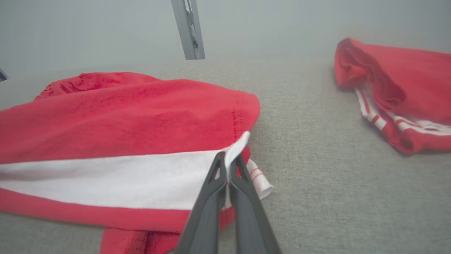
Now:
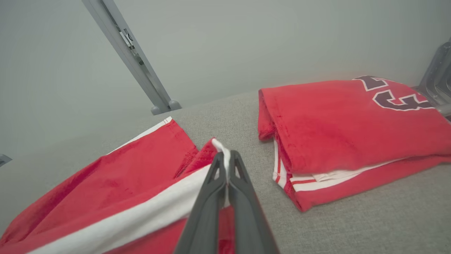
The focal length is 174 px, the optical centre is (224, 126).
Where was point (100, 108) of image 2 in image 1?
[128, 46]
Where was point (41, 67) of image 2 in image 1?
out of view
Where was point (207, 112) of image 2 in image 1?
[264, 59]
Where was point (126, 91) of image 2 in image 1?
[162, 34]
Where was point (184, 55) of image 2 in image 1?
[237, 10]
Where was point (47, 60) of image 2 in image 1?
out of view
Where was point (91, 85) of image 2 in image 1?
[128, 17]
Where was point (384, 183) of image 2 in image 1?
out of view
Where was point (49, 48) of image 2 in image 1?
out of view
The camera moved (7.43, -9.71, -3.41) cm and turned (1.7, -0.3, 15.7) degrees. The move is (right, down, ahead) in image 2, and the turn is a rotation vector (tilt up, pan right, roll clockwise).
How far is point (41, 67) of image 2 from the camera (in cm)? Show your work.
In image 1: out of view, so can't triangulate
Depth by eye ≈ 53.1 cm
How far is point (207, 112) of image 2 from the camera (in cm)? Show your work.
In image 1: (264, 59)
Lens distortion: small
Corrected for the turn = (264, 59) rotated by (-1.7, 0.3, -15.7) degrees = (246, 56)
Parallax in y = 56 - 112 = -56 px
Pixels from centre = 56 - 126 = -70 px
Depth = (focal length · move down - pixels from centre · move ahead) / parallax = (174 · (-9.71) - (-70) · (-3.41)) / (-56) = (-1689.54 - 238.7) / (-56) = -1928.24 / (-56) = 34.4 cm
